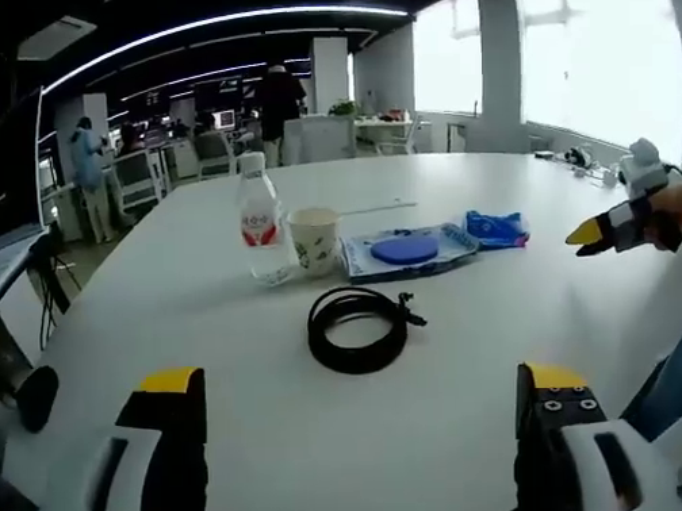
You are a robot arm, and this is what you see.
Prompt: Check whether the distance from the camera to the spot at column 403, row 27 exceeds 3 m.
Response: Yep.

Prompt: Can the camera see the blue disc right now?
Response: Yep.

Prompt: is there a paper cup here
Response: Yep.

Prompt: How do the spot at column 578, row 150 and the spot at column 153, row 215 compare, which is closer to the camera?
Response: The spot at column 153, row 215.

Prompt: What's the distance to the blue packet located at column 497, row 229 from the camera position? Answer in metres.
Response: About 0.459 m.

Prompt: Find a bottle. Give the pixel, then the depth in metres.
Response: column 259, row 218, 0.339 m

